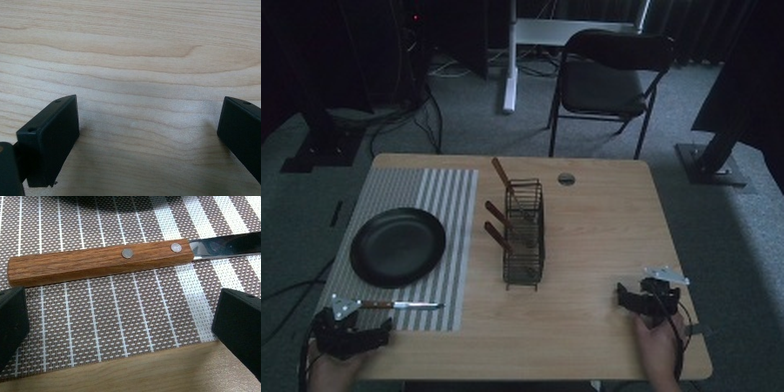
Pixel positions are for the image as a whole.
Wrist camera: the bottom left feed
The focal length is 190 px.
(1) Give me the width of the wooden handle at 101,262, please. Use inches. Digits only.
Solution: 0.6
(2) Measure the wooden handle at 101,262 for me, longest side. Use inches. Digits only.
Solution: 3.8
